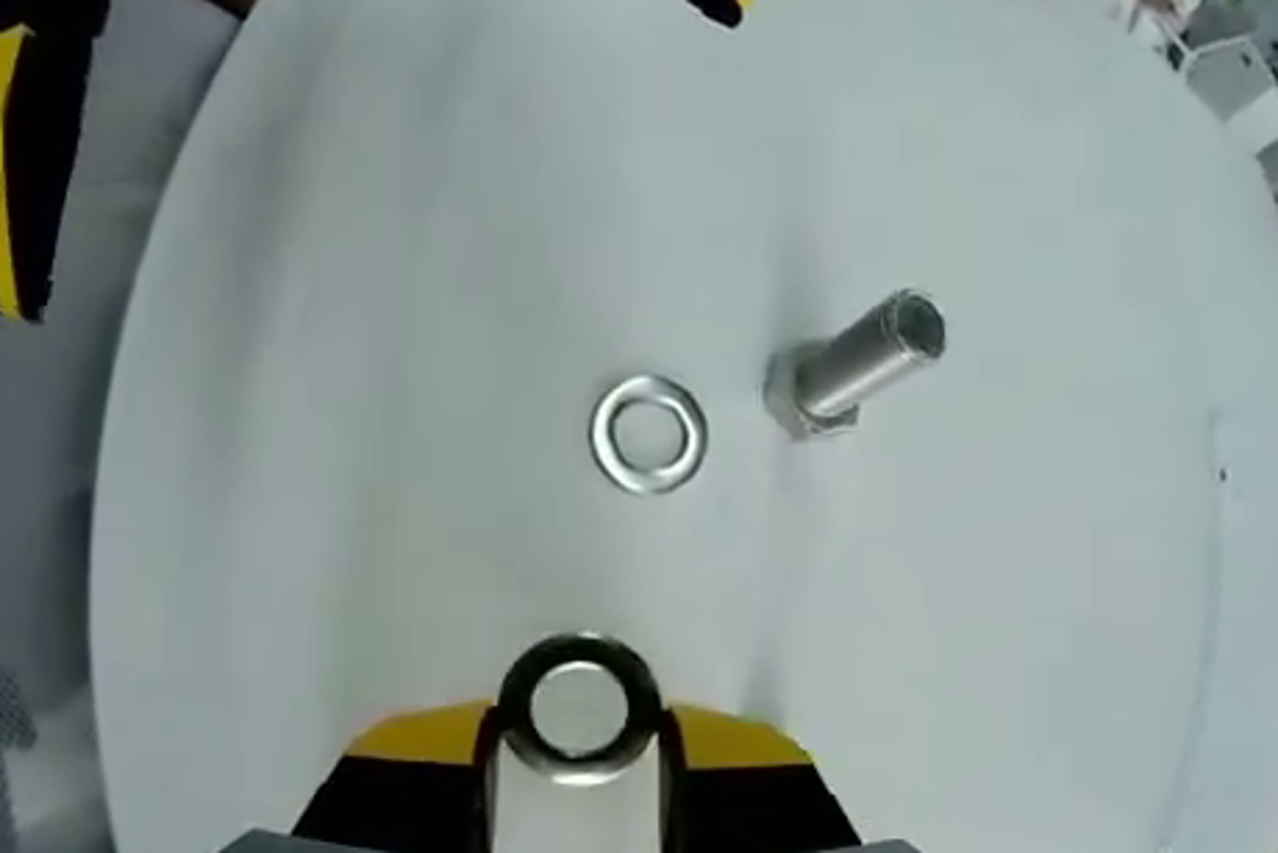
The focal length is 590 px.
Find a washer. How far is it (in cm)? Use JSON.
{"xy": [643, 390], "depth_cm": 17.7}
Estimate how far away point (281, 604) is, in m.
0.164
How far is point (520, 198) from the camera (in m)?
0.187
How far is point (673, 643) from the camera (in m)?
0.165
